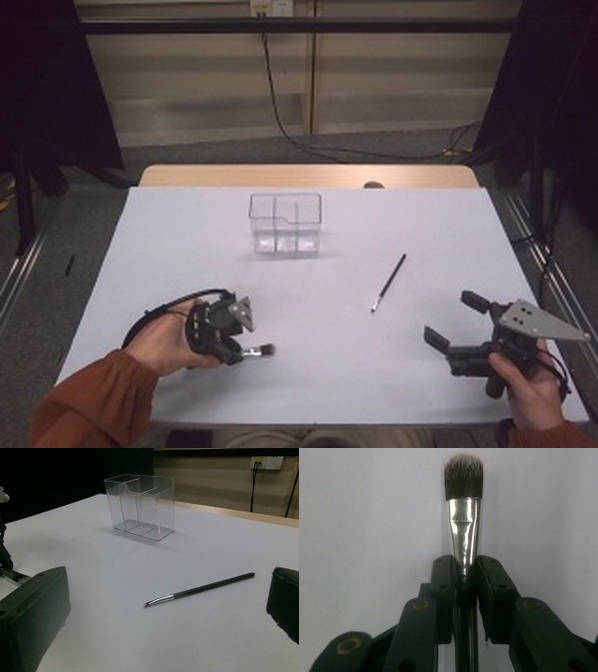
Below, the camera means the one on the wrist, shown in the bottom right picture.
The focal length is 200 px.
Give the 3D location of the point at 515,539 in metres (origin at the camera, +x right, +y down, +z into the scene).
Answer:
(0.037, -0.011, 0.113)

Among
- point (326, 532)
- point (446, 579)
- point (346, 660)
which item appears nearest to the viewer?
point (346, 660)

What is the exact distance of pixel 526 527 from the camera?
114 mm

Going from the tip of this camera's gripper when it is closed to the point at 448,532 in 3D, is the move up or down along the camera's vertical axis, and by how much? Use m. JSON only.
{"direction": "up", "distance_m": 0.023}

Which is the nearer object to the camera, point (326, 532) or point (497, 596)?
point (497, 596)

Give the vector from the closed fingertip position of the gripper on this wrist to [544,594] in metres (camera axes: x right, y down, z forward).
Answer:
(0.046, 0.012, 0.001)

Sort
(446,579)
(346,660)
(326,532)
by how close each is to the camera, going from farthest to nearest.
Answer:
(326,532)
(446,579)
(346,660)

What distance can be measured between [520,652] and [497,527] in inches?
2.67

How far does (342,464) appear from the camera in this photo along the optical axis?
0.351 feet

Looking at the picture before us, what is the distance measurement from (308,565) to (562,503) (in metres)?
0.143

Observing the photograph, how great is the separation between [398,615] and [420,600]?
0.151 ft

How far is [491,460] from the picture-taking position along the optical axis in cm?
11.2

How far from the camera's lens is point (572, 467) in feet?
0.379

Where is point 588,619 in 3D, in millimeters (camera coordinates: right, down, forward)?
(80, 34, 116)

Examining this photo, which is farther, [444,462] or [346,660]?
[444,462]

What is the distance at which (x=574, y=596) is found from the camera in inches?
4.55

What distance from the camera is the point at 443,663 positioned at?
0.097m

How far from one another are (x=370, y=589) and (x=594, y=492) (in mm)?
137

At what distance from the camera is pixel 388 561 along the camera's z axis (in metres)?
0.108

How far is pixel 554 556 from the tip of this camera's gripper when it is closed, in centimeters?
5.3

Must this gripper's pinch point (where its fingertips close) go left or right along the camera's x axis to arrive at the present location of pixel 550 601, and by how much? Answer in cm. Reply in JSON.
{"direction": "right", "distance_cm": 4.9}

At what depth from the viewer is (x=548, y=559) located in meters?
0.115

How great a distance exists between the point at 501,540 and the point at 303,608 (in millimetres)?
112

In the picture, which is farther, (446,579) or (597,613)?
(597,613)

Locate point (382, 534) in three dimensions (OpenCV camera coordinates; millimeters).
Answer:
(-35, -14, 108)

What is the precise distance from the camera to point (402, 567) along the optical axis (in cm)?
10.9

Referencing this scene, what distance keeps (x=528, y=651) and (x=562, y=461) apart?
0.109m
